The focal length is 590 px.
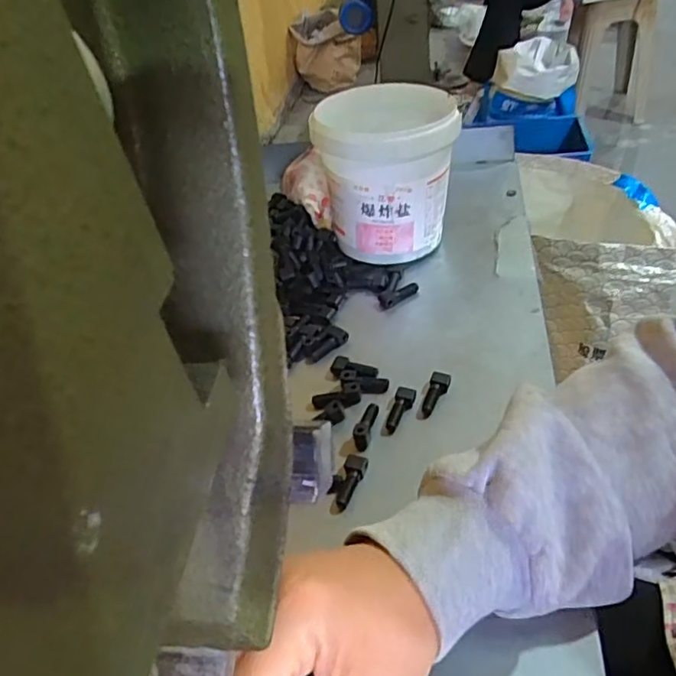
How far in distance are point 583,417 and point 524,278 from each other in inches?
8.29

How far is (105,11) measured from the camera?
0.429 ft

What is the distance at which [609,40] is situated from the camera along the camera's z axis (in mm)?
2335

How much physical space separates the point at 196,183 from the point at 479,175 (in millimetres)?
548

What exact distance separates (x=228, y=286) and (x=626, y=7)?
261.4 cm

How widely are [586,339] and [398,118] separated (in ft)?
1.183

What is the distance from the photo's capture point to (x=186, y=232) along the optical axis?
5.74 inches

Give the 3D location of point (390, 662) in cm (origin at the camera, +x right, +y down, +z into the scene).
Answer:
(2.1, 12.9, 23.4)

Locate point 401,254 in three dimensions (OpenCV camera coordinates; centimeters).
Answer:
(5.7, -7.5, 52.9)

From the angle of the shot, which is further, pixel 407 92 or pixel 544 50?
pixel 544 50

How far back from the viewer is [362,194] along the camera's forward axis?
0.493 meters

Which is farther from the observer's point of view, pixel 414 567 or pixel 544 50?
pixel 544 50

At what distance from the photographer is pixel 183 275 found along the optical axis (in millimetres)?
147

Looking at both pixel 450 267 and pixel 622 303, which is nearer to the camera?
pixel 450 267

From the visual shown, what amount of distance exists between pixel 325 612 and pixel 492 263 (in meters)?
0.370

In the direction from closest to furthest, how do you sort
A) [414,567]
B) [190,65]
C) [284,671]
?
[190,65], [284,671], [414,567]

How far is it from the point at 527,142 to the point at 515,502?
2.087 metres

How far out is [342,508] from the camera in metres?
0.366

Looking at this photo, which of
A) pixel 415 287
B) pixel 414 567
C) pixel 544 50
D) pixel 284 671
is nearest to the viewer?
pixel 284 671

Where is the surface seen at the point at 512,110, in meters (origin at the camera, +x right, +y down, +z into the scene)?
(0.616, -0.802, 2.076)

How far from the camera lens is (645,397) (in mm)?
303

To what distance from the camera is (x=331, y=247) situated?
55.6cm

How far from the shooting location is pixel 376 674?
0.232 meters
